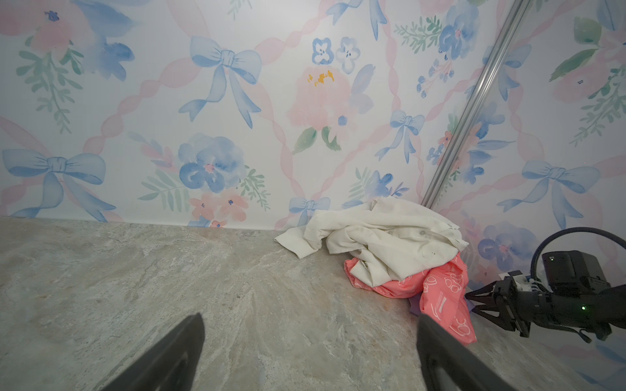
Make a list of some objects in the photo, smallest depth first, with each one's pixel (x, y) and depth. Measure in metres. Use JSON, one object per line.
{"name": "red patterned cloth", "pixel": [443, 287], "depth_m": 0.472}
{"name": "purple cloth", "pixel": [414, 301], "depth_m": 0.504}
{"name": "white cloth", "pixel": [393, 238], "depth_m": 0.553}

